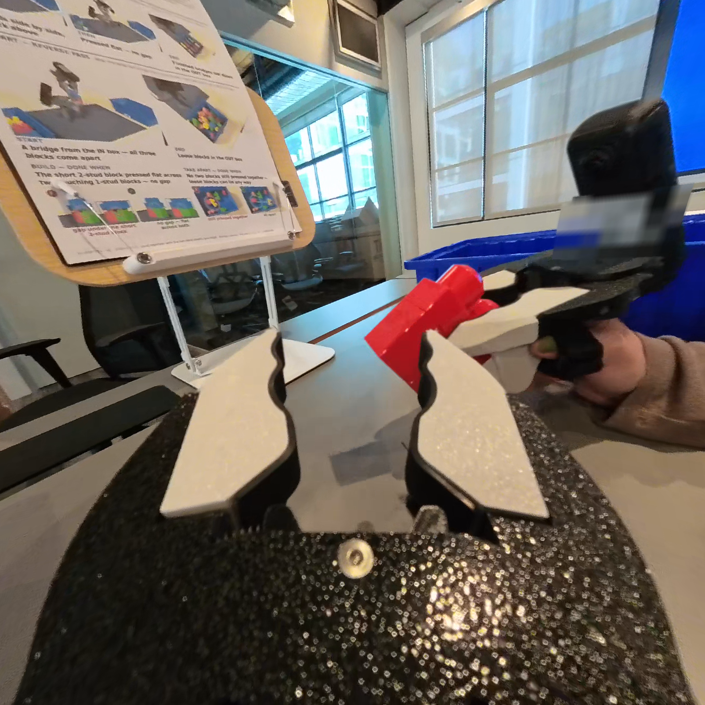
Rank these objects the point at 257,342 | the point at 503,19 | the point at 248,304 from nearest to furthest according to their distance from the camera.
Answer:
the point at 257,342
the point at 248,304
the point at 503,19

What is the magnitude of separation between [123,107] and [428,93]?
4701mm

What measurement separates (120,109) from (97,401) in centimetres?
35.2

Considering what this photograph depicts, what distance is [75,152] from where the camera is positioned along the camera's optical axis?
0.284 meters

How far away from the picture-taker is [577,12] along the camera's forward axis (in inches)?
107.54

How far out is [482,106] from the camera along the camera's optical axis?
11.265ft

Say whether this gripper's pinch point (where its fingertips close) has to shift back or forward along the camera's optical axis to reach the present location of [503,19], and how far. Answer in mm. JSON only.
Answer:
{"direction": "forward", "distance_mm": 2913}

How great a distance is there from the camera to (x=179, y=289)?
362.4 cm

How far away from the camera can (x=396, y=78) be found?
3.578 metres

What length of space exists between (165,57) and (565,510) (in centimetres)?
55.6

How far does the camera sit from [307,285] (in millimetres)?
3348

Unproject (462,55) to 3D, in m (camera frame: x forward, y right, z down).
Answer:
(3.375, 1.255, -3.392)

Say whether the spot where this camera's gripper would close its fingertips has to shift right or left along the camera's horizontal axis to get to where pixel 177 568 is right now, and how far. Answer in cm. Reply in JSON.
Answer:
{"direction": "left", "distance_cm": 3.1}

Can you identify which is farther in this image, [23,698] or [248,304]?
[248,304]

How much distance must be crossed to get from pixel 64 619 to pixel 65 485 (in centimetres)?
29.2

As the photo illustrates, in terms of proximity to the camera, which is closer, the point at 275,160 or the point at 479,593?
the point at 479,593

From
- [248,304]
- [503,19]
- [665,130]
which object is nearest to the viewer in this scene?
[665,130]

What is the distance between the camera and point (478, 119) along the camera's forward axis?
349.9 cm

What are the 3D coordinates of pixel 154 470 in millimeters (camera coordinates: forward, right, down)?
(67, -45, 27)

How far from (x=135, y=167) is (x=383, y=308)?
0.444m

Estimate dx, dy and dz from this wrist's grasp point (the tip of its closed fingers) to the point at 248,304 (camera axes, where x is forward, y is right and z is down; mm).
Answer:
(2719, -1011, -459)

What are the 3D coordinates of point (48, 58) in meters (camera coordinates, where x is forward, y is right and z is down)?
(0.281, -0.288, -0.279)

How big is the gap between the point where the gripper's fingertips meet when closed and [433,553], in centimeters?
10.4

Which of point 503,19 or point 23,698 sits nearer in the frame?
point 23,698

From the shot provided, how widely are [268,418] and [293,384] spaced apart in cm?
28.3

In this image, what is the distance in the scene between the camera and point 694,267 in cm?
26.0

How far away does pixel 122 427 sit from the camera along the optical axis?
324 millimetres
